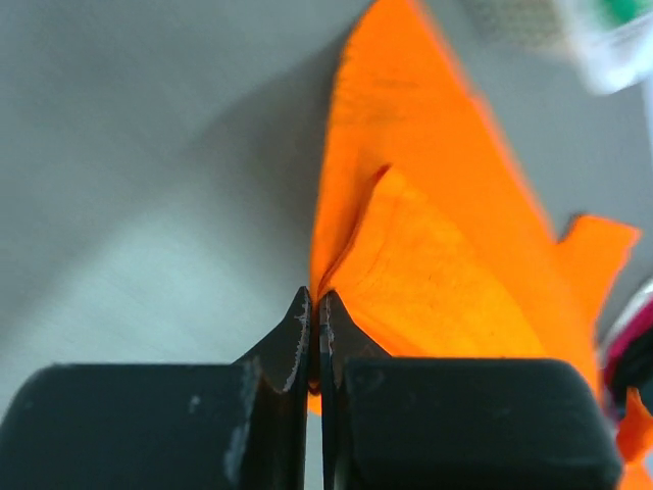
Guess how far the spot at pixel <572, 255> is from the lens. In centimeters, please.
Approximately 50.7 cm.
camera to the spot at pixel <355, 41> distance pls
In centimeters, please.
Approximately 28.2 cm.
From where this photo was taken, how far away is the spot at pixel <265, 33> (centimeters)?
Approximately 25.2 cm.
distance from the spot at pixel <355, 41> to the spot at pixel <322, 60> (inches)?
Approximately 1.1 in.
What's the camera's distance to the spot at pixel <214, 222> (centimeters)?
Approximately 27.1 cm.
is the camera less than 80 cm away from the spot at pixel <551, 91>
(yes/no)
Yes.
